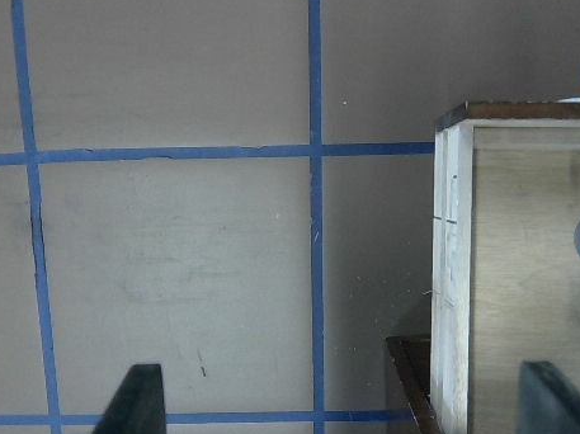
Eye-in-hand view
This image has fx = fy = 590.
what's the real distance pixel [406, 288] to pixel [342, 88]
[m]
~0.176 meters
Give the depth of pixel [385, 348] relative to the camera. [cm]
~50.3 centimeters
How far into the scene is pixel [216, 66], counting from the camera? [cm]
~48.1 centimeters
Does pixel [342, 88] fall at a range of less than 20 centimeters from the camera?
No
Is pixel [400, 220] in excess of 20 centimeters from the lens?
Yes
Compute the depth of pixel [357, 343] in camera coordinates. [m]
~0.510 meters
